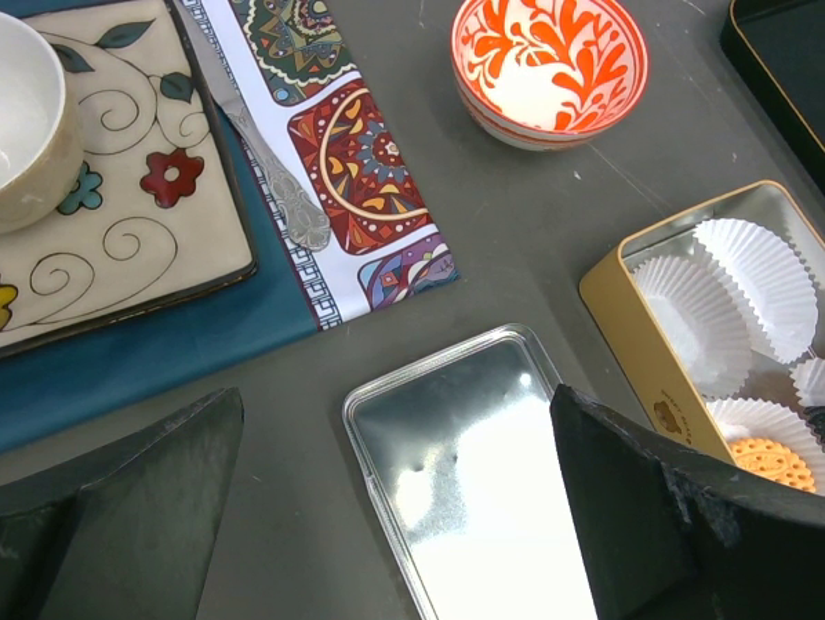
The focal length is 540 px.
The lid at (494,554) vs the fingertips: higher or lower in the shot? lower
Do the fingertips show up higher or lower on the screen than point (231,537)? higher
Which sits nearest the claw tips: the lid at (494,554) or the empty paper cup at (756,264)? lid
